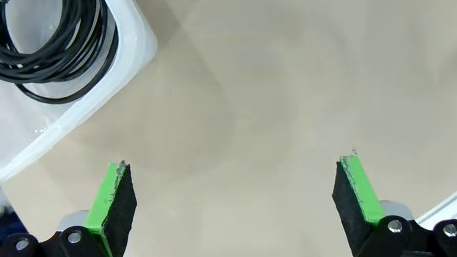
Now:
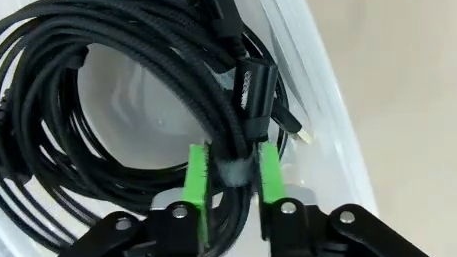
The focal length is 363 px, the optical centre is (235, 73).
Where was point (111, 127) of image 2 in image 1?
[30, 47]
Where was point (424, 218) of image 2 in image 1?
[297, 95]
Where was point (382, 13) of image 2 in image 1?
out of view
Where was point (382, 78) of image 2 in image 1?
out of view
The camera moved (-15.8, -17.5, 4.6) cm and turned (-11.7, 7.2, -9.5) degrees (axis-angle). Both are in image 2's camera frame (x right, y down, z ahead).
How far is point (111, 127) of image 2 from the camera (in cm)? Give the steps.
Same point in image 1: (30, 47)
Lens distortion: too large to triangulate
Depth ~ 25.8 cm
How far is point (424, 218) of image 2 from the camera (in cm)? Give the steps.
Same point in image 1: (297, 95)
Lens distortion: too large to triangulate
Depth ~ 28.5 cm
